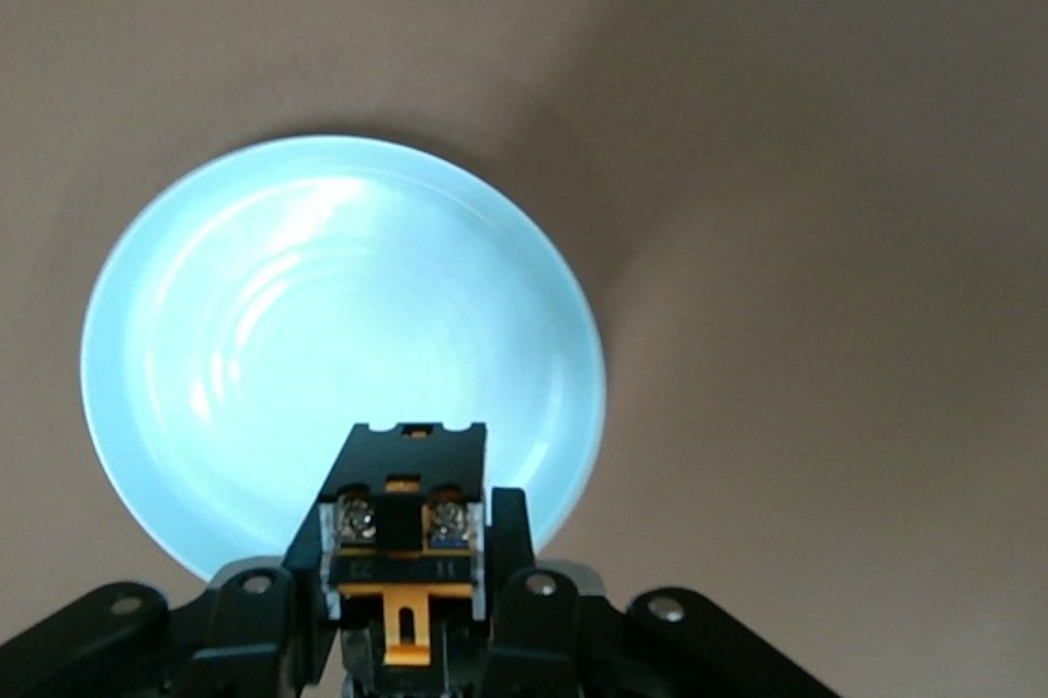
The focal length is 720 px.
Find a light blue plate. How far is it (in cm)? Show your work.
Pixel: (319, 285)
Endpoints: (82, 374), (592, 323)
Span in pixels = √((592 - 82)² + (374 - 323)²) = 513 px
Physical span ≈ 18.1 cm
Depth = focal length × physical span / span in pixels = 720 × 18.1 / 513 = 25.4 cm
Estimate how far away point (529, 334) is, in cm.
26.2
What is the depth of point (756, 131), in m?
0.252
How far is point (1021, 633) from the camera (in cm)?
30.5
